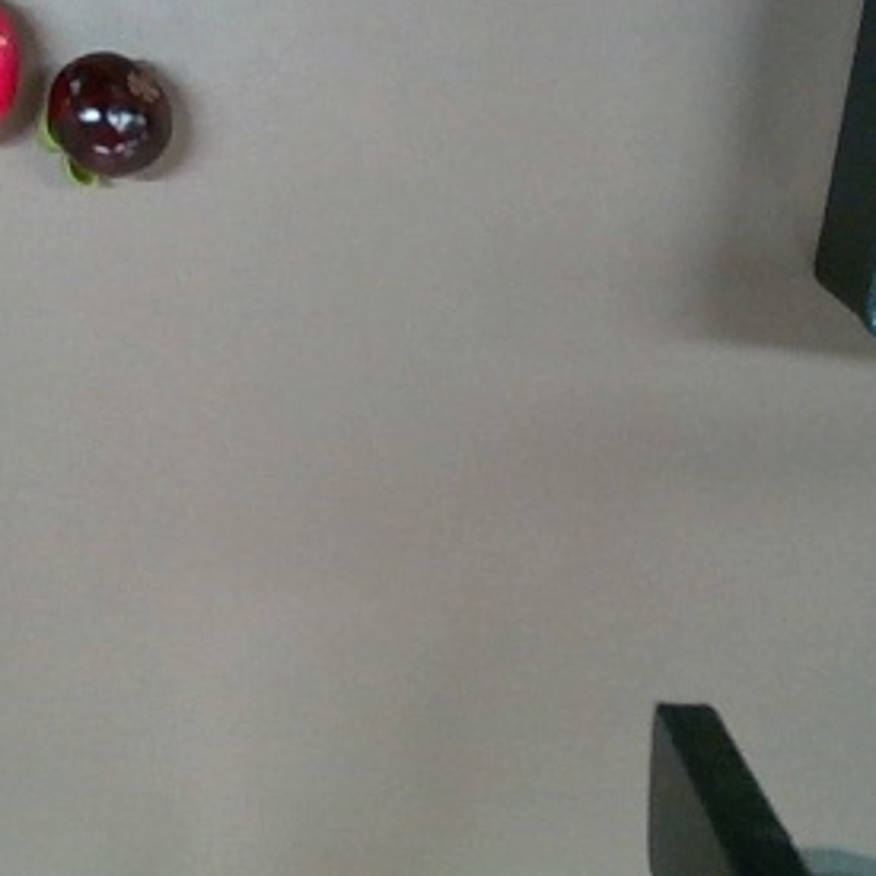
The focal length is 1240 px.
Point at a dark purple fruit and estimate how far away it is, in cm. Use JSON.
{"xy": [109, 103], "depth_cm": 58.2}
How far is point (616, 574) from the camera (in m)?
0.666
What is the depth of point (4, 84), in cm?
58.9
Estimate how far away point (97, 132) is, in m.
0.584
